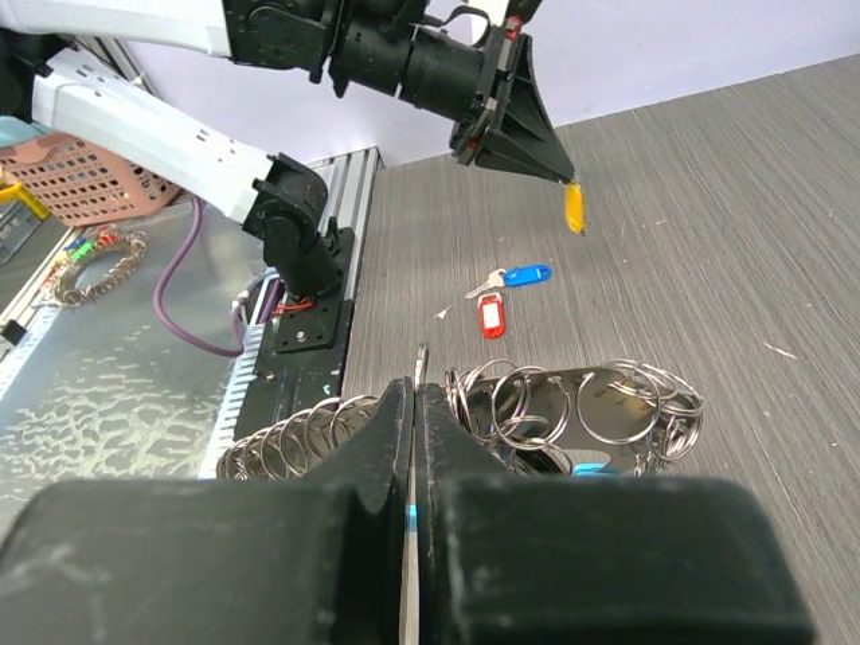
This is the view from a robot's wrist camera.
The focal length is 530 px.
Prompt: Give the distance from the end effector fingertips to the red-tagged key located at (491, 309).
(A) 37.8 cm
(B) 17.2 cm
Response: A

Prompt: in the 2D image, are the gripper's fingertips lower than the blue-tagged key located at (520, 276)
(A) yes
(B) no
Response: A

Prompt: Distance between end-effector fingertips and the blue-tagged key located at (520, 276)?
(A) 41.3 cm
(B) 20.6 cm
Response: A

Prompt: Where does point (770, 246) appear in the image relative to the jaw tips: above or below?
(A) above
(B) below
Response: A

